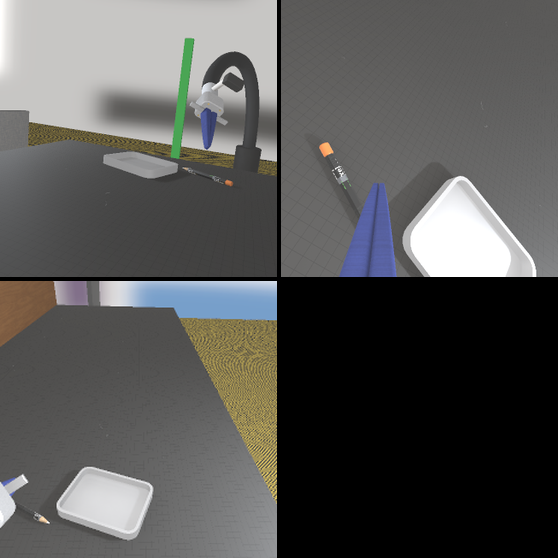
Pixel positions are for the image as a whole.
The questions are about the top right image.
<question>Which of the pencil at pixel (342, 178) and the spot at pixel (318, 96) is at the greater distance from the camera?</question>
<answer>Farther: the spot at pixel (318, 96)</answer>
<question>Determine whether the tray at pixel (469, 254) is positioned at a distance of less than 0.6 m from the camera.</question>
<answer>yes</answer>
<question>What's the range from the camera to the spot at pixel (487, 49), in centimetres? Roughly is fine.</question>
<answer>Looks like 47 cm.</answer>
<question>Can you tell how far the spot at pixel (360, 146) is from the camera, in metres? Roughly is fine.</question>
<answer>0.21 m.</answer>
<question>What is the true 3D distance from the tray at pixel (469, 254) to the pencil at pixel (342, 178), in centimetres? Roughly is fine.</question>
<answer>Around 17 cm.</answer>
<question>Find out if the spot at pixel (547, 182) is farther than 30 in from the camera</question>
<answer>no</answer>
